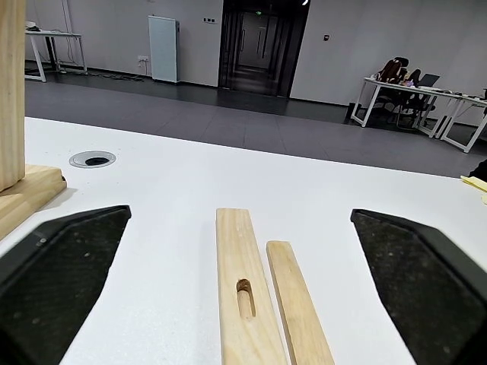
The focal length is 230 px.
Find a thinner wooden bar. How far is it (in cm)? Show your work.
Position in the image: (296, 304)
Edges: (280, 310), (311, 299)
Span in the image = √((311 - 280)² + (310 - 299)²) = 33 px
Actual span ≈ 2.5 cm
Depth = focal length × actual span / span in the image = 230 × 2.5 / 33 = 17.4 cm
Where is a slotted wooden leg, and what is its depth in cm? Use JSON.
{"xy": [243, 304], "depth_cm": 16.1}
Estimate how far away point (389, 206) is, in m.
0.35
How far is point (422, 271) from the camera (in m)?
0.06
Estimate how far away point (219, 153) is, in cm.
42.4
